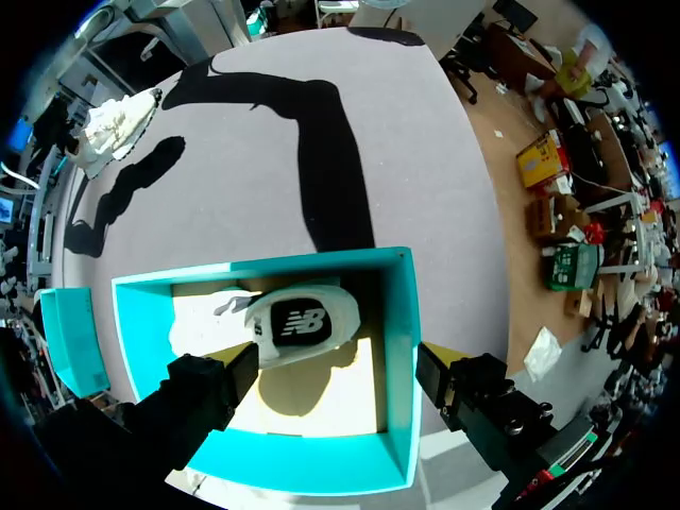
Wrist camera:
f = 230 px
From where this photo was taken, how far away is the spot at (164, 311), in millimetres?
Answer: 291
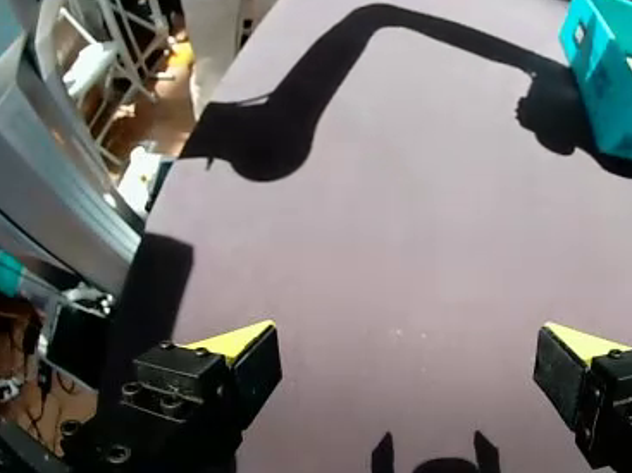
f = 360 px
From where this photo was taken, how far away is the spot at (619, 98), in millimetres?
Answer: 361
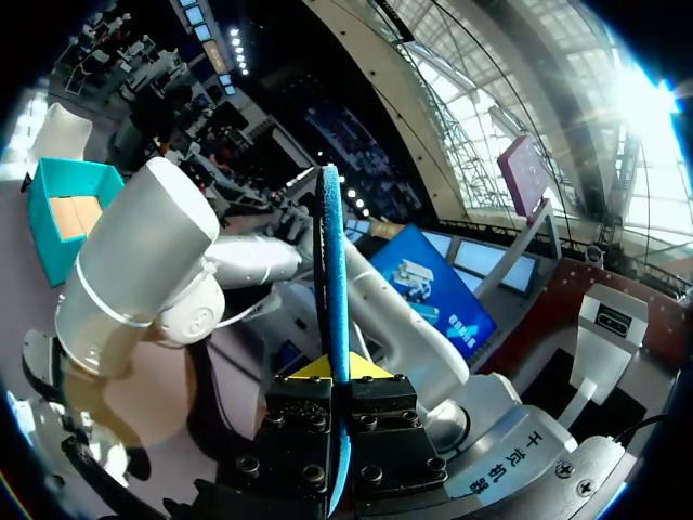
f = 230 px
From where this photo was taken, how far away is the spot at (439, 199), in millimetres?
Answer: 5144
